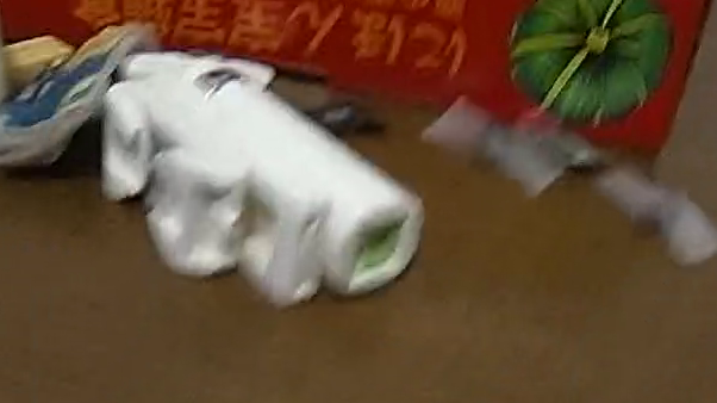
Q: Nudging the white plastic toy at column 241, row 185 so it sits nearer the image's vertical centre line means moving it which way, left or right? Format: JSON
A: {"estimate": "right"}
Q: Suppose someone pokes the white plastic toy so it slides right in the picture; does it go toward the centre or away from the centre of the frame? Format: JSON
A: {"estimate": "toward the centre"}
